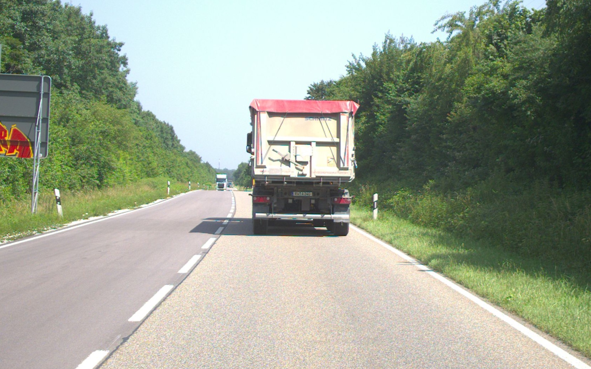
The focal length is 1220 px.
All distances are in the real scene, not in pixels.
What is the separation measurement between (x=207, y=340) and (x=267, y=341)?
0.55 m

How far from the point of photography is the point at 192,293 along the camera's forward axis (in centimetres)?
1541

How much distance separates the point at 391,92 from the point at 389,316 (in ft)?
199

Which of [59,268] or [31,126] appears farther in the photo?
[31,126]

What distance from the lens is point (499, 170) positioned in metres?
39.3

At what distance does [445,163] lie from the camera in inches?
2008

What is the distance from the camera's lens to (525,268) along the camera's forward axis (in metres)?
19.8

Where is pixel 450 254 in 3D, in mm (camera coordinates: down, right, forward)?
(1252, 2773, 21706)

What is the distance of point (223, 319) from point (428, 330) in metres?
2.20

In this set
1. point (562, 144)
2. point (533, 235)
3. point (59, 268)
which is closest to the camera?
point (59, 268)

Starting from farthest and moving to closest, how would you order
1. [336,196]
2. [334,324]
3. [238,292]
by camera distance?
[336,196], [238,292], [334,324]

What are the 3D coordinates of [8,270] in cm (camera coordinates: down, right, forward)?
(127, -427, 1813)

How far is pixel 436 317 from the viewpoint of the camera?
519 inches

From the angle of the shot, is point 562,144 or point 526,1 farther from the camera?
point 526,1

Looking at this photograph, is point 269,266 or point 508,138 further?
point 508,138

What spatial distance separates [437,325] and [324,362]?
2792 millimetres

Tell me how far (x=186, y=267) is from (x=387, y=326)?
7517 millimetres

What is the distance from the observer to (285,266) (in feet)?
65.5

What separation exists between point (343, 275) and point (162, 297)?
4.32 m

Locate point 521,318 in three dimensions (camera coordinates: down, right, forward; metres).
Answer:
(1.46, 2.48, 13.30)

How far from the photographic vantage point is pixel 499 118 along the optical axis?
39326 mm

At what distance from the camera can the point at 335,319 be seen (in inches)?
506

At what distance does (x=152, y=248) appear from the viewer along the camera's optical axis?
78.5 ft
